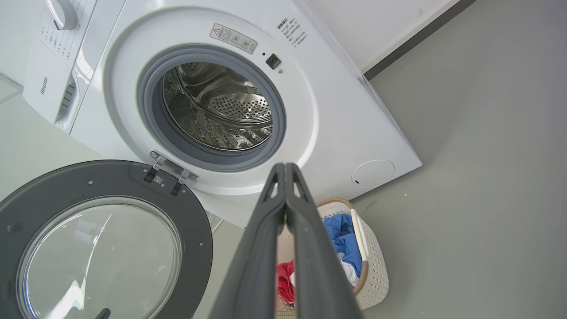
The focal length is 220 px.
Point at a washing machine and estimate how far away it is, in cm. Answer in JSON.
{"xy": [209, 90], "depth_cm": 85.7}
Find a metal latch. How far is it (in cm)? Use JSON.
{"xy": [166, 165], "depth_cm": 60.5}
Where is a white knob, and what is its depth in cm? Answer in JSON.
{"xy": [67, 21], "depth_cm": 37.0}
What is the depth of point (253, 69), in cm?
42.9
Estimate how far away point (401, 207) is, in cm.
58.2
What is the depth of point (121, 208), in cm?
49.9
